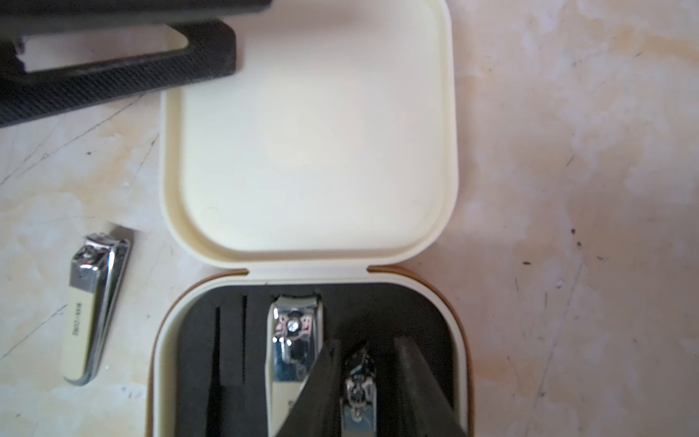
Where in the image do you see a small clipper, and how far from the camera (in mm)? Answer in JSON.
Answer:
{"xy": [359, 390], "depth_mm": 99}

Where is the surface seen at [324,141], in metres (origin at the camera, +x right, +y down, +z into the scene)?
(-0.010, -0.031, 0.118)

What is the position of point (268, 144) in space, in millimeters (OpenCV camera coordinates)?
(-35, -30, 119)

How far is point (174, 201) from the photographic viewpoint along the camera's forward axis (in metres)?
0.122

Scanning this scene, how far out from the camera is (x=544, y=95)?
115 mm

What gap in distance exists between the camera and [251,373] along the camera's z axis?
108 millimetres

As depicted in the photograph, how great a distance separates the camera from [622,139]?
0.112 meters

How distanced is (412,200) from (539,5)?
0.103 m

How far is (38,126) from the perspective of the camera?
0.423 feet

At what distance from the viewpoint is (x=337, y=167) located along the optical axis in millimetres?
117

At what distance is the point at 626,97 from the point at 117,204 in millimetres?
228

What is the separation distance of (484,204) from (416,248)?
3.5cm

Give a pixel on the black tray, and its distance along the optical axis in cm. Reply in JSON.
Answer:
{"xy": [197, 349], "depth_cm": 11.0}

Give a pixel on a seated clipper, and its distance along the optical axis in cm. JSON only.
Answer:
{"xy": [294, 339], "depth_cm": 10.0}

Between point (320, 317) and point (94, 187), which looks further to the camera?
point (94, 187)

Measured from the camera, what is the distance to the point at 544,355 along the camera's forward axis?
0.110 metres

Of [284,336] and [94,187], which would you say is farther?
[94,187]

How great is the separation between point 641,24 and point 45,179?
276mm

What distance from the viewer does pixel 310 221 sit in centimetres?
11.6
